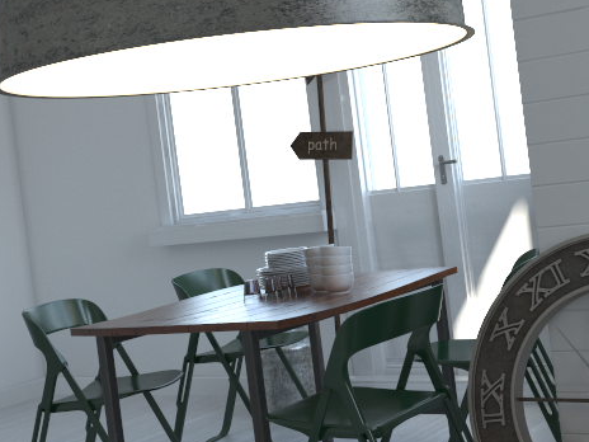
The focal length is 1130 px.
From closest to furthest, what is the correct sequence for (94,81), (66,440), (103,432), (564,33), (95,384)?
(94,81) < (564,33) < (103,432) < (95,384) < (66,440)

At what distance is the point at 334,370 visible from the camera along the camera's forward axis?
3853 millimetres

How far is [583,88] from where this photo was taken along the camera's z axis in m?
3.85

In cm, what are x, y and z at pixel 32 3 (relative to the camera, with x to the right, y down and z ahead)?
(-28, -23, 121)

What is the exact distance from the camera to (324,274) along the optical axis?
16.0ft

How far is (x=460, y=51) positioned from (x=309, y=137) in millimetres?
1087

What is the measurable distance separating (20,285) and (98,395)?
153 inches

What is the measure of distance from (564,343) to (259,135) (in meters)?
3.96

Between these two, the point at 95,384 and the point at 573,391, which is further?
the point at 95,384

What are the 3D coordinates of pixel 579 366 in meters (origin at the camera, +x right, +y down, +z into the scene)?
(1.01, 0.51, 3.96)

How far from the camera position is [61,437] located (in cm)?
718

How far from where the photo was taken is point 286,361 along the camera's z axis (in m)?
6.45

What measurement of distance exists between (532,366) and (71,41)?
3.84 meters

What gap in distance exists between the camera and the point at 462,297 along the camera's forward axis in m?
6.79

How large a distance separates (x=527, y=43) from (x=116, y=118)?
480cm

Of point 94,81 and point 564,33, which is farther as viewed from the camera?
point 564,33

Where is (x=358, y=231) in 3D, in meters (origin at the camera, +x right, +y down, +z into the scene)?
(0.41, 0.07, 7.18)

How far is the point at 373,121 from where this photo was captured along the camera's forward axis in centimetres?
711

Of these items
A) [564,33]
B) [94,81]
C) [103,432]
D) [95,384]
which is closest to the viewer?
[94,81]

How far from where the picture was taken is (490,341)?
4034 millimetres

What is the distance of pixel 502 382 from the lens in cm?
399

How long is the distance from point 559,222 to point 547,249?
0.11 m

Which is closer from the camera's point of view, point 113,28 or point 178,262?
point 113,28
